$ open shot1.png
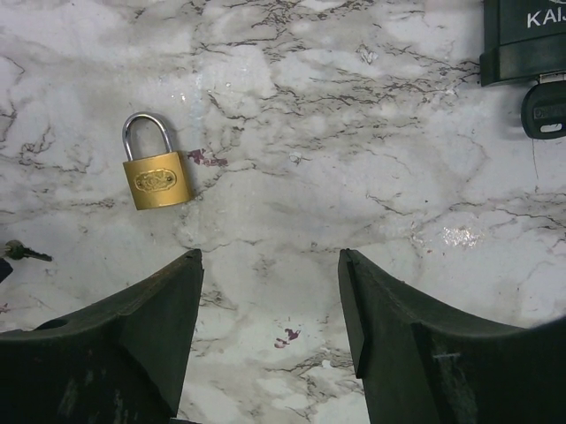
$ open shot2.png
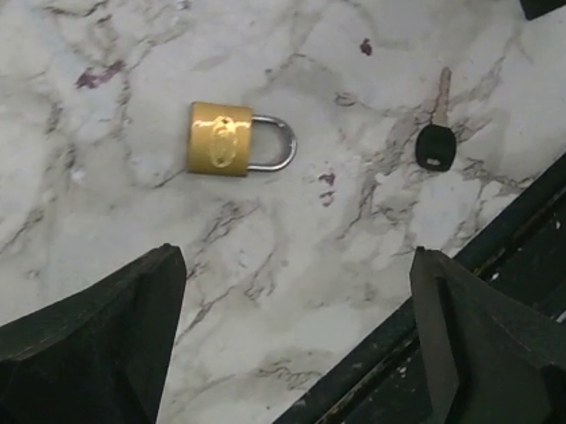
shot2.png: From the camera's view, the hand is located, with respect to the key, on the left.
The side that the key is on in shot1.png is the left.
